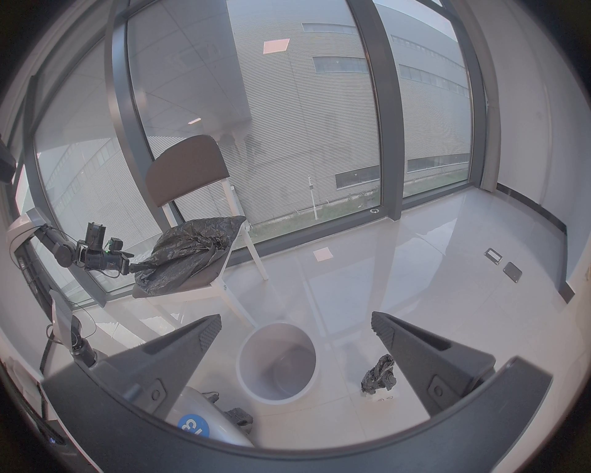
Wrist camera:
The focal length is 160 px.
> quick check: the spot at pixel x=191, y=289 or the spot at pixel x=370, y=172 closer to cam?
spot at pixel x=191, y=289
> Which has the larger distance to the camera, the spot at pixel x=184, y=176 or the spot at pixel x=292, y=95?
spot at pixel x=292, y=95
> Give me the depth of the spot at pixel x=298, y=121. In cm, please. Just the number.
78.8
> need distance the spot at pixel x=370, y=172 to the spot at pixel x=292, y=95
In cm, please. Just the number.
70.0
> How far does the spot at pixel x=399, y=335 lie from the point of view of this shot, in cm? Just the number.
6.2
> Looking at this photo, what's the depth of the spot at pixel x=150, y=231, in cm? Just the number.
79.3
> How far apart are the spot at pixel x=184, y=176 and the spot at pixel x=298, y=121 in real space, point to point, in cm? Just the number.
66.5
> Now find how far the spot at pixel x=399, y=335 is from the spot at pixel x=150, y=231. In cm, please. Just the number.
121.0
